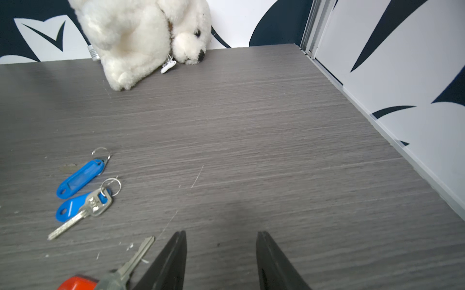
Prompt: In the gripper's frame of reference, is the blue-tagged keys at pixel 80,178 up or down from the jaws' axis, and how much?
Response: 2.2 cm down

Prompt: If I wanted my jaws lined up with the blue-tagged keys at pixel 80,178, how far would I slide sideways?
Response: 16.1 cm left

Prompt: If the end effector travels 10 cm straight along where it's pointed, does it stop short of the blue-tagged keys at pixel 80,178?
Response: No

